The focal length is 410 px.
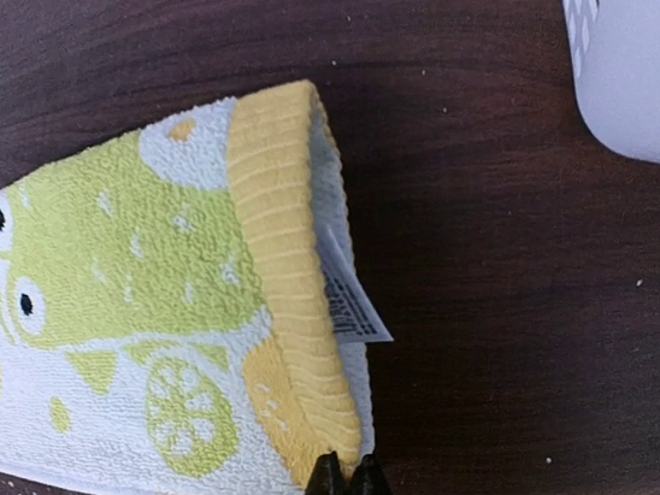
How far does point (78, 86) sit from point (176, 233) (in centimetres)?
9.7

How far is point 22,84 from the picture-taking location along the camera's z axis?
0.145m

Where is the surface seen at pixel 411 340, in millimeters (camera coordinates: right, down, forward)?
(22, 26, 110)

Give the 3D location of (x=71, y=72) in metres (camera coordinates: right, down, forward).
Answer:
(-0.109, -0.074, 0.138)

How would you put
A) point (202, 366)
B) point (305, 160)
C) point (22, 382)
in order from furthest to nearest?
point (22, 382), point (202, 366), point (305, 160)

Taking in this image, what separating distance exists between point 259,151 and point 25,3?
19.7 centimetres

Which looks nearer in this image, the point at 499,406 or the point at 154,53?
the point at 499,406

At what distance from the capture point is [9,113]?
0.480 ft

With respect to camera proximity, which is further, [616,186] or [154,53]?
[154,53]

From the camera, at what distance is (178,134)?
9.5cm

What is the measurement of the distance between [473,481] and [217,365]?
83 mm

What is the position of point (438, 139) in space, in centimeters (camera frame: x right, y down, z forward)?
(3.1, -3.1, 11.0)

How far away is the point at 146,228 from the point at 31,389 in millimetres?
96

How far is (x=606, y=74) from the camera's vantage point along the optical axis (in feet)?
0.210

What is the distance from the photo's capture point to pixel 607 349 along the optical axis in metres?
0.098

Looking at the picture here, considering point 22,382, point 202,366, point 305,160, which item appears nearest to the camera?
point 305,160

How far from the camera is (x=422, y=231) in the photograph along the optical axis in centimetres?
11.0

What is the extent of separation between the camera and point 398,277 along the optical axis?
0.364 ft

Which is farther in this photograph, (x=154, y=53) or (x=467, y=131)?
(x=154, y=53)

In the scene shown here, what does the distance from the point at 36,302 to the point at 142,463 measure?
6.8 centimetres

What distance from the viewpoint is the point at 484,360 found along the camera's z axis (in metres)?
0.106

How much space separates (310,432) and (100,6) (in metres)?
0.183

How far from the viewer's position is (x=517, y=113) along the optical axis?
0.105 meters
